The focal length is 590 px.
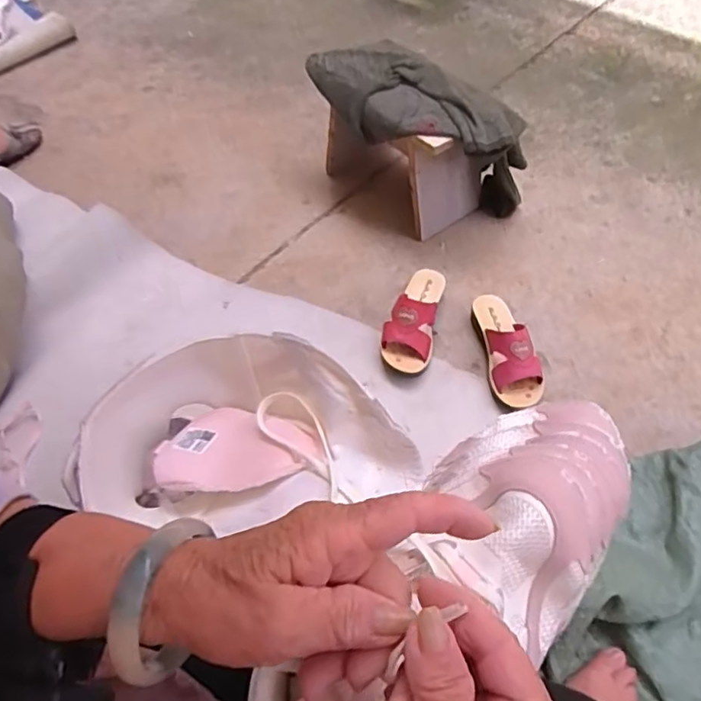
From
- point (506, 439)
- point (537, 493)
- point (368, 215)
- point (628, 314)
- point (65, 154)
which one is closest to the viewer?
point (537, 493)

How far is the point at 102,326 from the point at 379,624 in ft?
3.18

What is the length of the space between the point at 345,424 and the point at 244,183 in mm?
1000

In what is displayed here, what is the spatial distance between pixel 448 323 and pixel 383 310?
12.0 centimetres

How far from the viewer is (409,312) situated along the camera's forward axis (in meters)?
0.95

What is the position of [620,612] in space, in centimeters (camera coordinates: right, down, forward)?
(32.7, 31.7, 69.3)

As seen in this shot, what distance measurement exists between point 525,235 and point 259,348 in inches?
34.83

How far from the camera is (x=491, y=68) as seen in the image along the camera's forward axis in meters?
1.58

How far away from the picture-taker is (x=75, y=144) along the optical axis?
4.548 feet

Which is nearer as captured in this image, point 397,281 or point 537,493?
point 537,493

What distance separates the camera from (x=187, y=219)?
47.63 inches

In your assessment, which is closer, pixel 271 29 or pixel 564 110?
pixel 564 110

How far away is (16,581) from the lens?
24.3 centimetres

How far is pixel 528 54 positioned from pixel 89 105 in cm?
116.2

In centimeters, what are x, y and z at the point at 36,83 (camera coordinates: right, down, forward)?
(-79.4, -67.6, 152.6)

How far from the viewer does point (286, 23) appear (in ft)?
5.65

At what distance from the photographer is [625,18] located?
172.3 cm

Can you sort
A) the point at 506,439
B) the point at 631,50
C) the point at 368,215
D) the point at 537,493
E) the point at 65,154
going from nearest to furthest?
the point at 537,493, the point at 506,439, the point at 368,215, the point at 65,154, the point at 631,50

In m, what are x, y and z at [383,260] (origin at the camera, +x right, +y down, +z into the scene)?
(0.064, -0.174, 1.131)

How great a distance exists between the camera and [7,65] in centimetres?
154.8

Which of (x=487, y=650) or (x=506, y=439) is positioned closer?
(x=487, y=650)

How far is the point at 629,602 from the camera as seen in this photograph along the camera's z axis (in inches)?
27.07

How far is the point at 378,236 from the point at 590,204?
0.47 m
